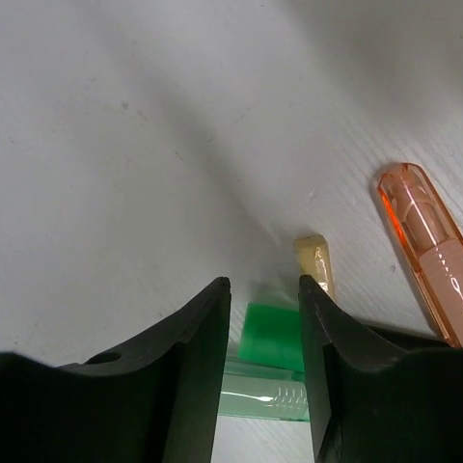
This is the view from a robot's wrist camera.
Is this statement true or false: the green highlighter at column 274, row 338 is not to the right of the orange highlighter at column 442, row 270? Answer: true
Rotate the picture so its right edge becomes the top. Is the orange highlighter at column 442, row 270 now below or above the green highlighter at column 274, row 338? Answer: above
